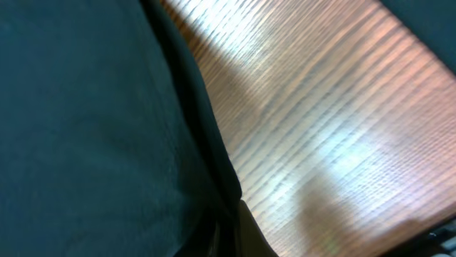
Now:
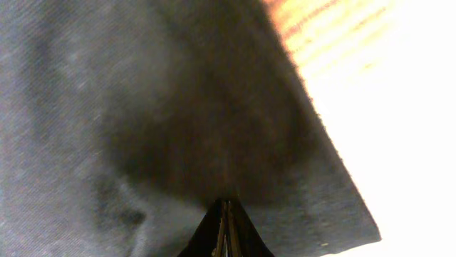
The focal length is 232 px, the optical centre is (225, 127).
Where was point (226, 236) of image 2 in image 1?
on the gripper
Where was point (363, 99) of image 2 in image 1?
[209, 12]
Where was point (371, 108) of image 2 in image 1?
[214, 16]
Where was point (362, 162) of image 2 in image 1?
[220, 43]
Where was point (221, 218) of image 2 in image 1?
on the gripper
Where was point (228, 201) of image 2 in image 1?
on the gripper
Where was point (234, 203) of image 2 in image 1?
on the gripper
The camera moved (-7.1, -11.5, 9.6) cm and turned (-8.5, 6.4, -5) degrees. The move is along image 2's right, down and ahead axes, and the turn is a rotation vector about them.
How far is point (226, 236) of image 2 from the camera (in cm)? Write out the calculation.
Same point in image 1: it moves with the camera, so can't triangulate
Estimated depth ~ 7.5 cm
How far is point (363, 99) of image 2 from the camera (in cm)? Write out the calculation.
Same point in image 1: (209, 12)
Lens distortion: small
Corrected for the turn = (209, 12) rotated by (8.5, -6.4, 5) degrees = (193, -39)
Disparity in x = 193 - 363 = -170 px
Pixels from centre = 193 - 225 = -32 px
Depth = (focal length * move right - pixels from centre * move ahead) / disparity = (232 * (-7.1) - (-32) * 9.6) / (-170) = (-1647.2 - (-307.2)) / (-170) = -1340 / (-170) = 7.9 cm
